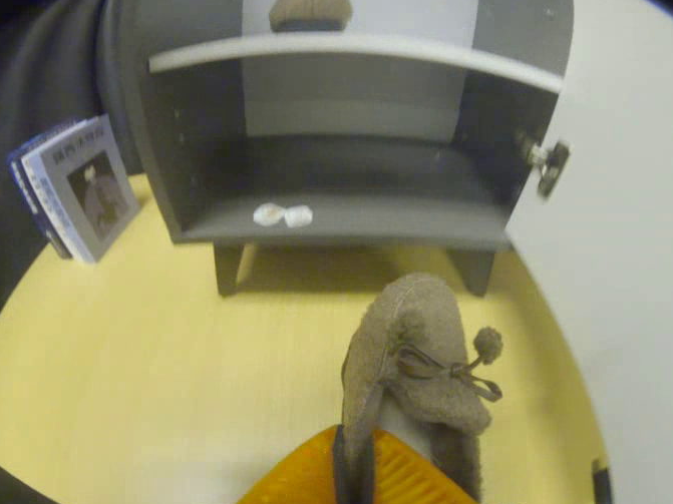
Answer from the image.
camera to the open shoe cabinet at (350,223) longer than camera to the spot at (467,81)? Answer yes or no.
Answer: No.
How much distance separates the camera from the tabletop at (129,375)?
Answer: Roughly 29.8 cm from the viewpoint.
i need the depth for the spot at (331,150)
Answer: 46.9 cm from the camera.
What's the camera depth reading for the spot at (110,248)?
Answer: I'd estimate 47.6 cm.
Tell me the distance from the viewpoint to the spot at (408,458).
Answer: Somewhere near 9.6 cm.
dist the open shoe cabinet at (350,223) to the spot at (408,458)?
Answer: 24.7 cm
